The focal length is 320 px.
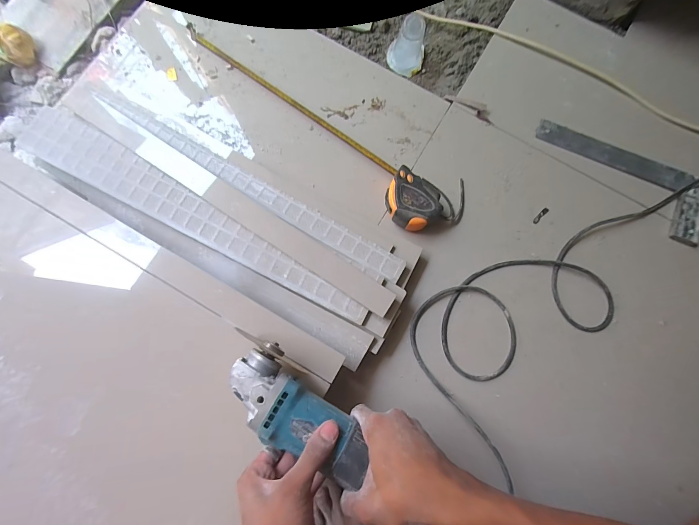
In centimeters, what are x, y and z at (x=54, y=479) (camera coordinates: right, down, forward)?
(-35.4, 26.0, 38.7)

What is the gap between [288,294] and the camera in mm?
469

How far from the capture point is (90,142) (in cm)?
49.6

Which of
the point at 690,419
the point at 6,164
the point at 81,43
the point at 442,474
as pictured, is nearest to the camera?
the point at 442,474

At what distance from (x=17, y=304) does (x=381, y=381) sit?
50.4cm

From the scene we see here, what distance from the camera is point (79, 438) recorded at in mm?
403

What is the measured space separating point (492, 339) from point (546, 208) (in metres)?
0.242

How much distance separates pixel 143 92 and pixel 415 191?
49.6 cm

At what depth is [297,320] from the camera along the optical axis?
0.471 metres

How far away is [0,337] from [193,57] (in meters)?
0.522

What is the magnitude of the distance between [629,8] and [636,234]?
411 millimetres

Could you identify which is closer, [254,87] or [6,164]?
[6,164]

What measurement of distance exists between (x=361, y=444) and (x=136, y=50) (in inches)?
29.29

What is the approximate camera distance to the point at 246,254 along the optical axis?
474mm

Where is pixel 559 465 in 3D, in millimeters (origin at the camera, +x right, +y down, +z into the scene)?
(312, 301, 480)

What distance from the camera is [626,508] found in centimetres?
46.5

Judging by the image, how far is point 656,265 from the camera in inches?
20.75

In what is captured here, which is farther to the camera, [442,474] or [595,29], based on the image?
[595,29]

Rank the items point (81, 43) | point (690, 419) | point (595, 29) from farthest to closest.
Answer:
1. point (81, 43)
2. point (595, 29)
3. point (690, 419)

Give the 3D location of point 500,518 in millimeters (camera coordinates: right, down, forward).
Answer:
(121, 205, 258)

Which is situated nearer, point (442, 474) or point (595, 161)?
point (442, 474)

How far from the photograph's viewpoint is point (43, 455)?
39.7cm

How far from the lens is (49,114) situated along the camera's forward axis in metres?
0.506
